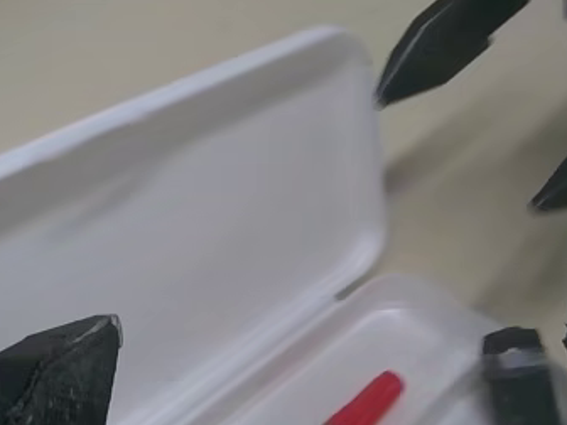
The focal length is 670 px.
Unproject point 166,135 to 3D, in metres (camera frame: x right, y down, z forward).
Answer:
(-0.032, -0.020, 0.185)

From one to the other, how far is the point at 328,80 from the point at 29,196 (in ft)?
0.355

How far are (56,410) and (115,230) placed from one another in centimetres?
10.9

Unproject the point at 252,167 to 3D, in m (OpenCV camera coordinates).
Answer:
(-0.010, -0.013, 0.213)

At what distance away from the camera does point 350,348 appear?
0.249m

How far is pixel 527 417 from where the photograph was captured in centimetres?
21.1

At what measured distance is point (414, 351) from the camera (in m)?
0.248

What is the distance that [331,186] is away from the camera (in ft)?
0.807

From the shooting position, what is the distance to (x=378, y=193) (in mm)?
259

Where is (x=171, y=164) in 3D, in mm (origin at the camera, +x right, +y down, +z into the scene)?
(-31, -13, 189)

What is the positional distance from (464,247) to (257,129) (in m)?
0.133

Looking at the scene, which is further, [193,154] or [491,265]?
[491,265]

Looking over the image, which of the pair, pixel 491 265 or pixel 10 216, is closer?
pixel 10 216

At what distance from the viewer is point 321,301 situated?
258 millimetres

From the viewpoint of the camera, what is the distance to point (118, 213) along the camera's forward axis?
181 mm

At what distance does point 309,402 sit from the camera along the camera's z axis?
0.752ft

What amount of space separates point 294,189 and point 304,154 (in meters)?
0.012

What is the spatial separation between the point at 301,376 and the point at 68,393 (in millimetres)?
166

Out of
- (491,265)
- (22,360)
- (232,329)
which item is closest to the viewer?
(22,360)

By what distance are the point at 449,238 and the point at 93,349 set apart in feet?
0.778

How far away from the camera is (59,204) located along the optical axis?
0.548 feet

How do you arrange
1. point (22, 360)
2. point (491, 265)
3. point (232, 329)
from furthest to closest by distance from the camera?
point (491, 265) → point (232, 329) → point (22, 360)

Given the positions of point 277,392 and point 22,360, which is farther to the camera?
point 277,392
